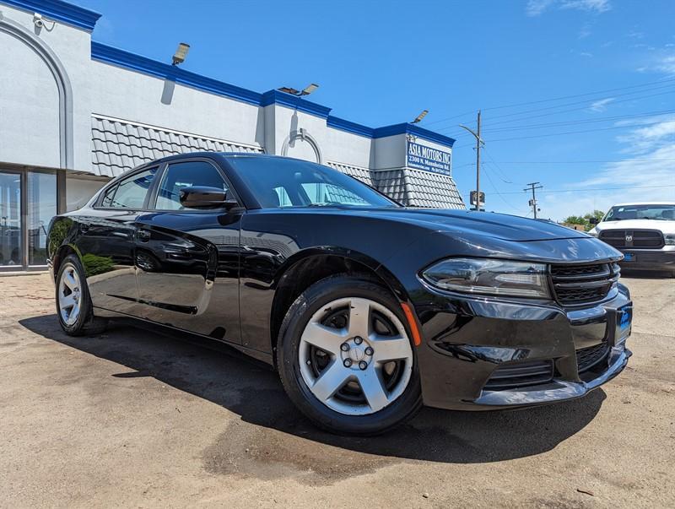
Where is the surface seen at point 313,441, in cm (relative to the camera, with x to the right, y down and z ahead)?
(-11, 89, 222)

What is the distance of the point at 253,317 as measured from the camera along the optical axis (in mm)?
2584

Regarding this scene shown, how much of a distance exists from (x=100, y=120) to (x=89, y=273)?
25.3ft

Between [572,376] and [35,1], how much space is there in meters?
11.5

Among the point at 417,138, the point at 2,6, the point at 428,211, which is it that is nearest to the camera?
the point at 428,211

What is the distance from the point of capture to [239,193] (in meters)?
2.90

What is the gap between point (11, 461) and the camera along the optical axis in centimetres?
204

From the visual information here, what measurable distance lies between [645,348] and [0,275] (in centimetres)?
1093

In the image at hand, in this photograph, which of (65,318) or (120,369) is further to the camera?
(65,318)

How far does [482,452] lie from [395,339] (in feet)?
2.11

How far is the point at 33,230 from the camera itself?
1012cm

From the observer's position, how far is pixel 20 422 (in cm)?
244

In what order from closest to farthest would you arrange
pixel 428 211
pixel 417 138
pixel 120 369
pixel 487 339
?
1. pixel 487 339
2. pixel 428 211
3. pixel 120 369
4. pixel 417 138

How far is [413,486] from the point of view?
1.84 m

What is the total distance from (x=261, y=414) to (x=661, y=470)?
1865 millimetres

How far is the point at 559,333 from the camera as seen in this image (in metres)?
1.99

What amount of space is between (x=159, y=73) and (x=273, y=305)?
10821 millimetres

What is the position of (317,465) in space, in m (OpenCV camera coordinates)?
(-0.08, 0.90, 2.00)

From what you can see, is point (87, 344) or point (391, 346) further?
point (87, 344)

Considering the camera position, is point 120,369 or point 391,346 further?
point 120,369

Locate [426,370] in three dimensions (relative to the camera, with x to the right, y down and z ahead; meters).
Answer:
(0.38, 0.50, 2.01)

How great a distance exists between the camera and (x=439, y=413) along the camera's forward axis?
8.47 feet

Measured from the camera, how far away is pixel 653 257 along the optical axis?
30.8ft
